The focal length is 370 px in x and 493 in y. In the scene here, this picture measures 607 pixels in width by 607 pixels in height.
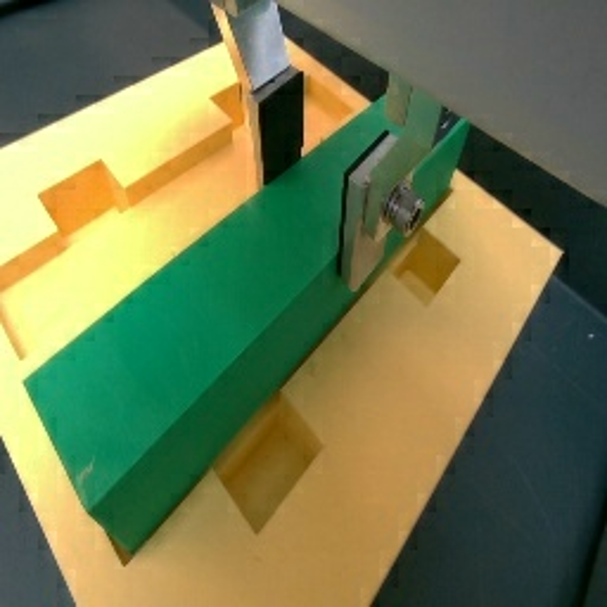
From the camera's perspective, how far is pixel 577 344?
0.234 m

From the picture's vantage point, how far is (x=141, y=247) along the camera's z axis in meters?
0.178

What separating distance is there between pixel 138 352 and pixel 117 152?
0.125 m

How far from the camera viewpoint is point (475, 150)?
0.874ft

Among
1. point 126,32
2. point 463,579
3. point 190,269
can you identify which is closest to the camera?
point 190,269

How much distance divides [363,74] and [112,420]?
0.295 meters

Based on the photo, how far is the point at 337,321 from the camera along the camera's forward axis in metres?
0.159

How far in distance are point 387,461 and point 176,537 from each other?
74 mm

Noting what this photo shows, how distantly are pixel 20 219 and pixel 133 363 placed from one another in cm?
11.3

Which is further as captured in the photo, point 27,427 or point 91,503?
point 27,427

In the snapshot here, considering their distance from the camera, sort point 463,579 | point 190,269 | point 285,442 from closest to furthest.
point 190,269 → point 285,442 → point 463,579

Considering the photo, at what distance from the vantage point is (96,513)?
0.283 ft

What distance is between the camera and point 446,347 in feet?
0.518

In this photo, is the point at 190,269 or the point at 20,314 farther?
the point at 20,314

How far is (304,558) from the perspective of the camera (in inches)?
4.59

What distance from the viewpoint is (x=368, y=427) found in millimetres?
138

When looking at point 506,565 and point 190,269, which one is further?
point 506,565

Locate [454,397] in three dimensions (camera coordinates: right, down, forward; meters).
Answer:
(0.063, 0.028, 0.147)

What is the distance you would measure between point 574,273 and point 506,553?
15.6cm

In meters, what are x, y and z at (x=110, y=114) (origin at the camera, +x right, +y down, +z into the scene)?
(-0.106, -0.080, 0.208)

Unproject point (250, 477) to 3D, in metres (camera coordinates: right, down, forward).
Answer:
(-0.017, 0.049, 0.137)

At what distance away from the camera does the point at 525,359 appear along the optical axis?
0.738 ft

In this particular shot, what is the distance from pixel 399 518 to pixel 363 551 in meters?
0.015
